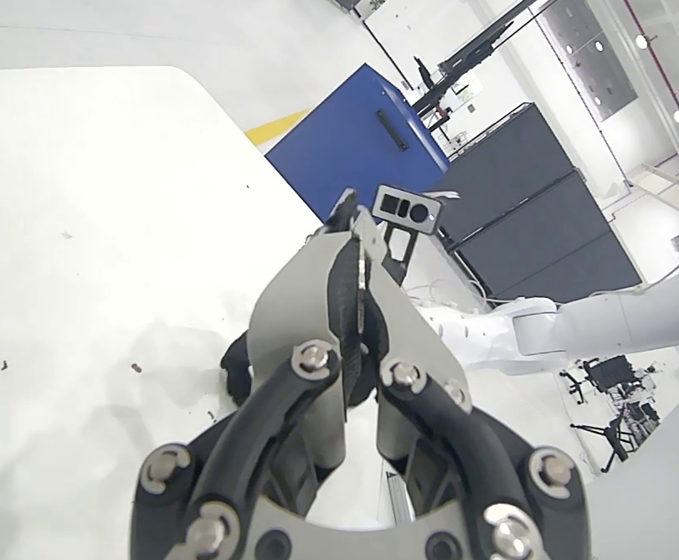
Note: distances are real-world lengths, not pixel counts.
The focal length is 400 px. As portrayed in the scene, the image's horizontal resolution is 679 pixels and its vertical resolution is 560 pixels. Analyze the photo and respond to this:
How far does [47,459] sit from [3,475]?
0.025 meters

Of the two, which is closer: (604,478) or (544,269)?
(604,478)

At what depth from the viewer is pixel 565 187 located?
3765mm

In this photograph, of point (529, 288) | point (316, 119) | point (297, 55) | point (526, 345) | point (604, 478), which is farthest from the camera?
point (529, 288)

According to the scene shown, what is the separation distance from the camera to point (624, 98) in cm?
572.7

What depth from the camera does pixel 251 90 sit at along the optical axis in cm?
257.7

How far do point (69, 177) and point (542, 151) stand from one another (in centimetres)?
413.0

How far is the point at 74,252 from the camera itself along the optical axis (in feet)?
1.180

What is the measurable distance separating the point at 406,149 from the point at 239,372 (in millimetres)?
943

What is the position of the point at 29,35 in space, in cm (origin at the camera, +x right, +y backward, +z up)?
(-107.0, -133.3, 84.0)

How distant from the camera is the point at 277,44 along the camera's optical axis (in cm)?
357.9

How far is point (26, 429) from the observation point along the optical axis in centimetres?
26.2

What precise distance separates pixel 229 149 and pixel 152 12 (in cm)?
204.1

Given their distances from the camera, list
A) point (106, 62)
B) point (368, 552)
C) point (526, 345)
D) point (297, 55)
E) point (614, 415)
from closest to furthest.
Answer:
point (368, 552)
point (526, 345)
point (106, 62)
point (297, 55)
point (614, 415)

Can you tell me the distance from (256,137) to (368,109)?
130.9 centimetres

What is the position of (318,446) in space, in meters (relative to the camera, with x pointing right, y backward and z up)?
(-0.005, -0.092, -0.038)

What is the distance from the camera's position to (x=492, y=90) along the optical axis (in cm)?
577.9

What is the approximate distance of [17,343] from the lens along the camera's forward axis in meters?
0.285

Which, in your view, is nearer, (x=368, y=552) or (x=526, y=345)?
(x=368, y=552)

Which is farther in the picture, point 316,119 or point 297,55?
point 297,55

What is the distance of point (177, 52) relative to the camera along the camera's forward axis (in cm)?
208.9

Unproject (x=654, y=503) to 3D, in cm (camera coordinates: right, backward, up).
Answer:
(29.4, -34.8, -21.0)

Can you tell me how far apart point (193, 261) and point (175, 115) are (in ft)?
0.914
